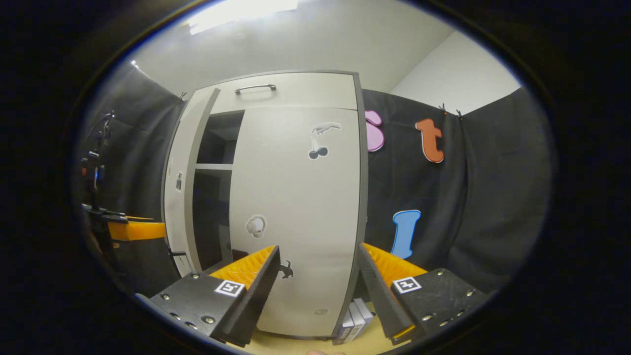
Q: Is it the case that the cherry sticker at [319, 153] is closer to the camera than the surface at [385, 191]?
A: yes
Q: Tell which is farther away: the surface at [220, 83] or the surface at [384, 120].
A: the surface at [384, 120]
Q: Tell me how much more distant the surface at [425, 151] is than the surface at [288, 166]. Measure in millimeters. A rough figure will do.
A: about 362 millimeters
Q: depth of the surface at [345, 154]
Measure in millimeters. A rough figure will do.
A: about 287 millimeters
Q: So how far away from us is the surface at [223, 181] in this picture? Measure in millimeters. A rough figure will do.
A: about 609 millimeters
